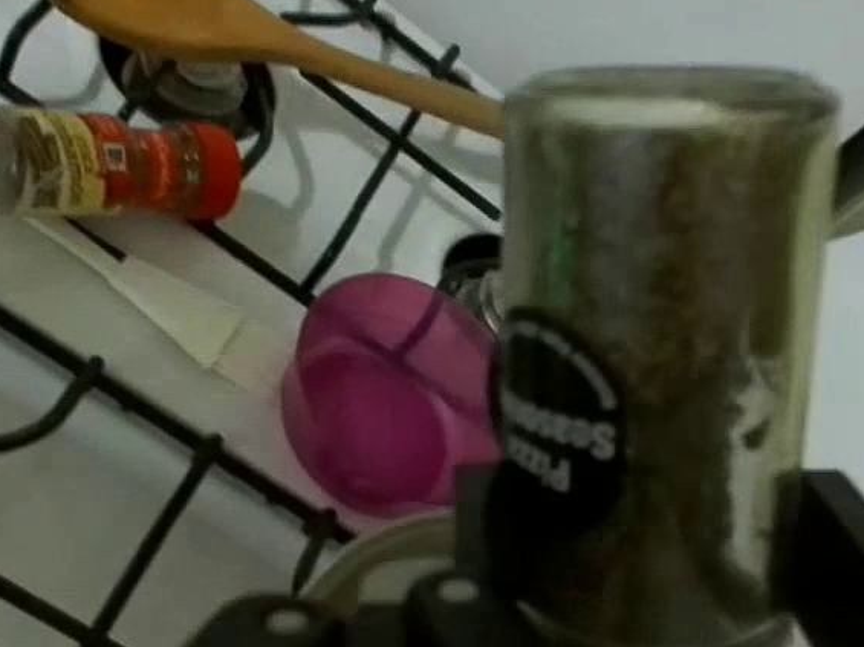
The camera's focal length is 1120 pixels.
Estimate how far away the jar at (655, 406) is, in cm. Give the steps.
True span ~ 4.0 cm
Edges: (498, 397), (804, 416)
Apparent span = sqrt((804 - 498)**2 + (416 - 397)**2) = 307 px
Distance from the camera = focal length * true span / apparent span = 1120 * 4.0 / 307 = 14.6 cm
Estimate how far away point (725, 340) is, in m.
0.134
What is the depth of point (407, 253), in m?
0.637
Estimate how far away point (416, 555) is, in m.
0.386
